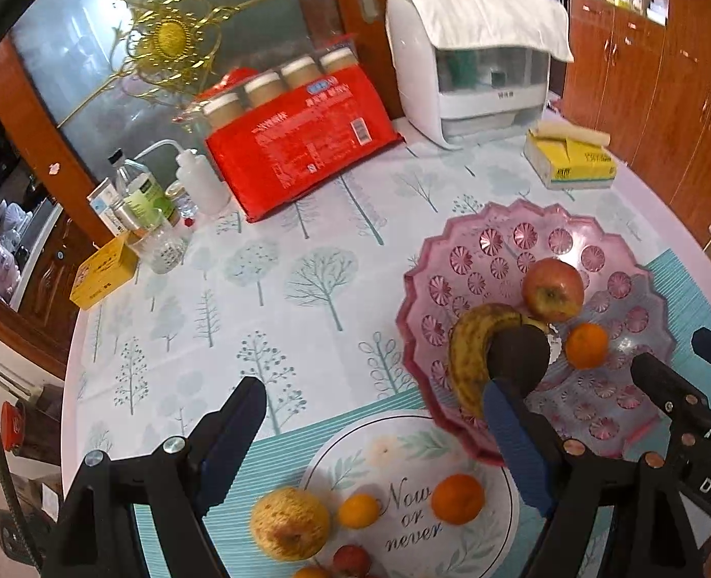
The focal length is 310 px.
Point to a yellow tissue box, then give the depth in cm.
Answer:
(568, 162), 35.4 cm

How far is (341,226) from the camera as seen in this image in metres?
0.431

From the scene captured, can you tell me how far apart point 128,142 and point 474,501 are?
0.782m

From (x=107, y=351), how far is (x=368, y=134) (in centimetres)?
57.2

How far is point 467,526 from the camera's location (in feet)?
0.668

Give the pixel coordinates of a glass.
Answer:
(163, 250)

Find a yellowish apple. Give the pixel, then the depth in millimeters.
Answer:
(289, 524), 191 millimeters

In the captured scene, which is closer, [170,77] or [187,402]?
[187,402]

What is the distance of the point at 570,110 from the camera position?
1548 mm

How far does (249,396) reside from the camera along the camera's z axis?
99 mm

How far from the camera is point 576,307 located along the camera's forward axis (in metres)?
0.245

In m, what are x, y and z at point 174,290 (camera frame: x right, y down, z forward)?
(-0.288, 0.001, 0.440)

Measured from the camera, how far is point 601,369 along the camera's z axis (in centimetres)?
23.2

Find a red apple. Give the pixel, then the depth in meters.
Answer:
[553,288], 0.252 meters

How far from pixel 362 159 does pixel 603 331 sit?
1.477 ft

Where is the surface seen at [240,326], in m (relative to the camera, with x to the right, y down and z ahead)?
(-0.145, 0.046, 0.375)

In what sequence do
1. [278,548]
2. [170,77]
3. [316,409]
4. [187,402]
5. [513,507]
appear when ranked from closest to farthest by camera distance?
[278,548] → [513,507] → [316,409] → [187,402] → [170,77]

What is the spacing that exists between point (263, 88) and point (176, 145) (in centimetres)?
17.5

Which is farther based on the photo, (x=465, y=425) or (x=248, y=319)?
(x=248, y=319)

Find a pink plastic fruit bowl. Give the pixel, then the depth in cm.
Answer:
(480, 242), 31.0 cm

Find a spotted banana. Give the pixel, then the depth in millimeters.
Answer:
(468, 355), 233 millimeters

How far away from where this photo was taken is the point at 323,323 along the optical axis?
1.150 ft

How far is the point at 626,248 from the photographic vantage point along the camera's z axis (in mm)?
241
